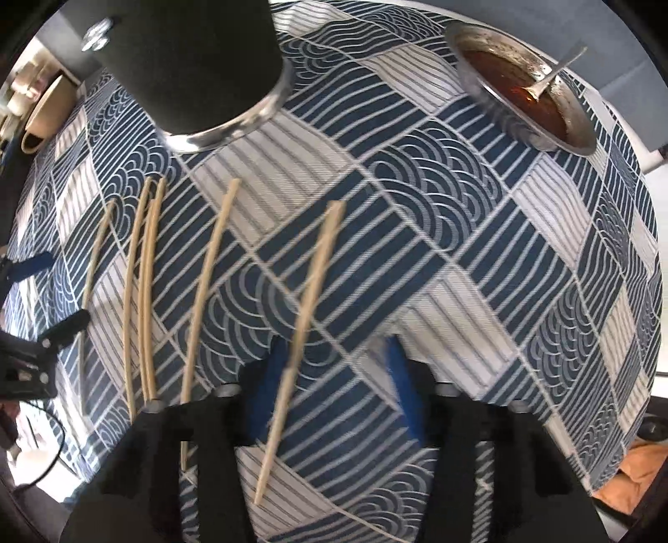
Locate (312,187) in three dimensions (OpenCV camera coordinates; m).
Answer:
(-0.011, -0.050, 0.138)

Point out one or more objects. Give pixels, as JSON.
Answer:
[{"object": "metal spoon", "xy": [555, 71]}]

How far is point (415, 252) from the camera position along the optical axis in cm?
13.3

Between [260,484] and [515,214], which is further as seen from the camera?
[515,214]

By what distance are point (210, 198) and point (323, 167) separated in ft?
0.229

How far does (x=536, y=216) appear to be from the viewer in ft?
0.448

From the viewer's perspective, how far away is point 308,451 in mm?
121

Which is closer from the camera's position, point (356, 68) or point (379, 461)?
point (379, 461)

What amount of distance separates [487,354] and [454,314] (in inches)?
1.39

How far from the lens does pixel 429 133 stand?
143mm

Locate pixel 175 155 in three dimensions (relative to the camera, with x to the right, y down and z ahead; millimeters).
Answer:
(-110, -86, 141)

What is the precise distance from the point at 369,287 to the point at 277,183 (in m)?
0.078

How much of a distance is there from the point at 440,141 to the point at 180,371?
218mm

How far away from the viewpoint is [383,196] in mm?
137

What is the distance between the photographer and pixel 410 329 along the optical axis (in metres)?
0.129

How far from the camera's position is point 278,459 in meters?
0.120

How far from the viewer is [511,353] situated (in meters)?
0.126
